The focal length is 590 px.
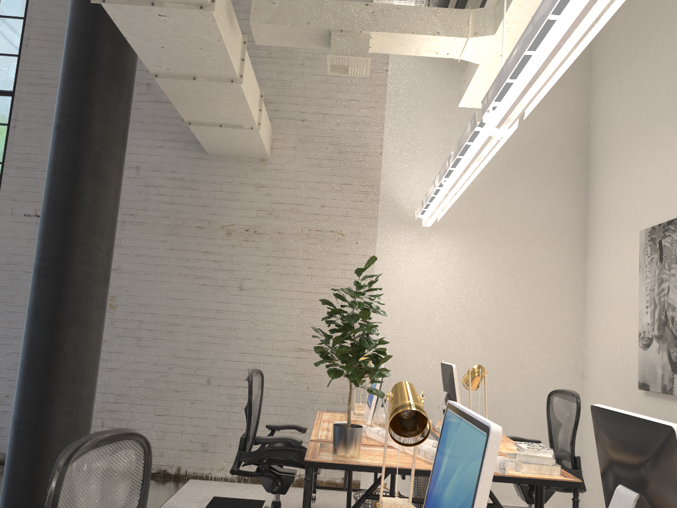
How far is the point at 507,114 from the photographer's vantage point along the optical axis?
8.55 feet

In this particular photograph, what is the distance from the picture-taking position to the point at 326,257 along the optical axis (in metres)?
5.52

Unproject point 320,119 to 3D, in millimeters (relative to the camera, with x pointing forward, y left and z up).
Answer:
(5688, 170, 1393)

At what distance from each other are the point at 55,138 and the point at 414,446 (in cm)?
359

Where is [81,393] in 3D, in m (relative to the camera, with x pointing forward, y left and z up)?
(4.10, 1.80, -0.91)

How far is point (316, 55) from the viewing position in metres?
5.77

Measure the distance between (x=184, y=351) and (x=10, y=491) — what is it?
1.83 m

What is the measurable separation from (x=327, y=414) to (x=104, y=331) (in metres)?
2.29

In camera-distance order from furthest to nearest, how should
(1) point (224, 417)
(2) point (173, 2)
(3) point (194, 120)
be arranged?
(1) point (224, 417) > (3) point (194, 120) > (2) point (173, 2)

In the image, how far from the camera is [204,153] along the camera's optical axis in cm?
565

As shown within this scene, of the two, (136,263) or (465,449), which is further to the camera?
(136,263)

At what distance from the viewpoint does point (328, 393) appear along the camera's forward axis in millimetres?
5360

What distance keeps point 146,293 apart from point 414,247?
2546mm

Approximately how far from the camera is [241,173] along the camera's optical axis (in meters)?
5.62

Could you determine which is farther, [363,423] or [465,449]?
[363,423]

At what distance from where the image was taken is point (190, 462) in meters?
5.28

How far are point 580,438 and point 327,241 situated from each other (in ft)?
9.57

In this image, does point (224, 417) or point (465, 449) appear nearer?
point (465, 449)

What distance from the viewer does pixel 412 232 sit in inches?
219

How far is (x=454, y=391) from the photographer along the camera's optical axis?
13.4 ft

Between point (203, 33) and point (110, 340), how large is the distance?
3214 millimetres

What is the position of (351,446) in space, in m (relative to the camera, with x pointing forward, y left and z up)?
(3.06, -0.07, -0.96)

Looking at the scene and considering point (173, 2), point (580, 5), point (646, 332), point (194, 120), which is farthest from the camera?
point (194, 120)
